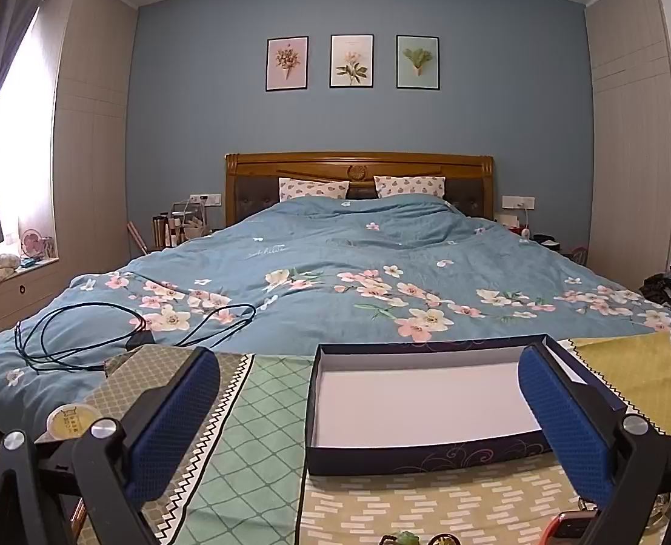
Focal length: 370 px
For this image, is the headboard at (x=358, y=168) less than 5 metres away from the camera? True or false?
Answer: True
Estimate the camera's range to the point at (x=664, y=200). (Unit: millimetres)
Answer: 1482 millimetres
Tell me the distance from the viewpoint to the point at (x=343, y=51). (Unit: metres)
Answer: 2.216 metres
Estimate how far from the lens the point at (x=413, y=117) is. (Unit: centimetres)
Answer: 229.1 centimetres
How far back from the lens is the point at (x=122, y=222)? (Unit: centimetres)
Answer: 259.8 centimetres
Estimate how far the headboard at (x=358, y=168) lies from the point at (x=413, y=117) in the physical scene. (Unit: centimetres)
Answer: 50.9 centimetres
